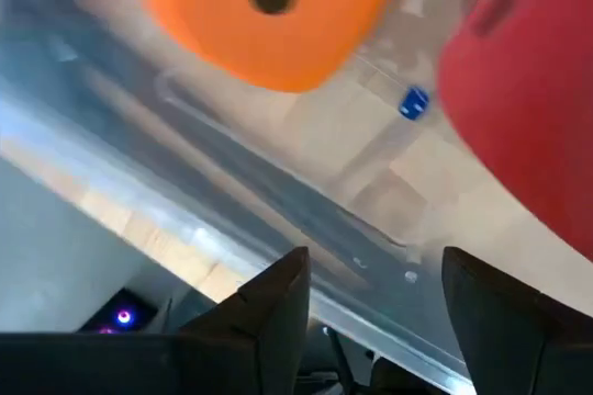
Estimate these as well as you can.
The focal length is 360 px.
To aim the TCP right at the small blue die, is that up or down in the image? Reply in plain English.
Up.
Determine if the small blue die is positioned left of the end effector. (yes/no)
no
What distance separates the small blue die from the camera (cm)? A rough figure will do. Reply in plain English.
That's 22 cm.
